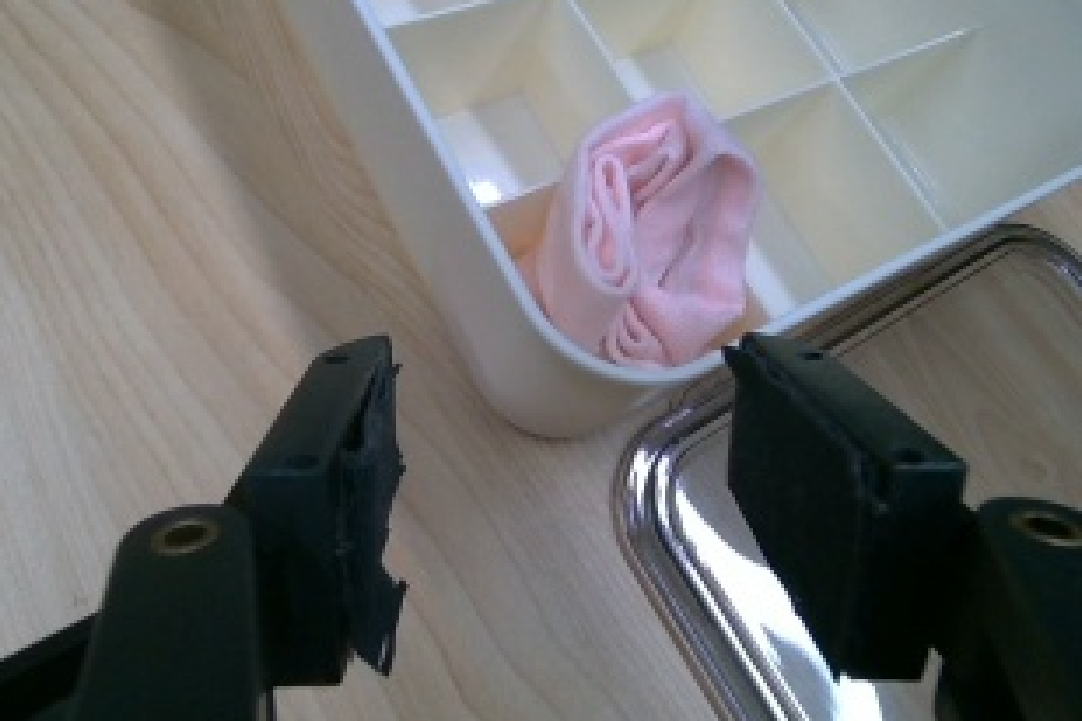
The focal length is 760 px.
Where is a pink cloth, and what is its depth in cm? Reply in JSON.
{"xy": [632, 267], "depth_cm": 16.9}
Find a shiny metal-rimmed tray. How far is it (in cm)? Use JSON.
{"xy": [992, 341], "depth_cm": 25.6}
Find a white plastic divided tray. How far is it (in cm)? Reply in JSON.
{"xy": [926, 71], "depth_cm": 24.9}
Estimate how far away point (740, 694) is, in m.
0.201
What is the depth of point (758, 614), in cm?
20.8
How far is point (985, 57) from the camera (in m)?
0.240
